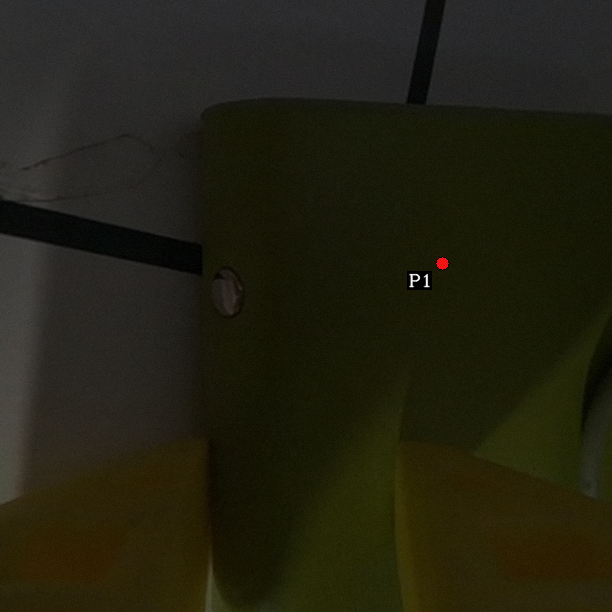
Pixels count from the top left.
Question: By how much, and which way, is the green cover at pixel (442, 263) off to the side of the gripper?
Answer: Estimate: 18 millimetres to the right.

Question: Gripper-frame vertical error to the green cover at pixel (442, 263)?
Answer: That's 24 millimetres up, gripper frame.

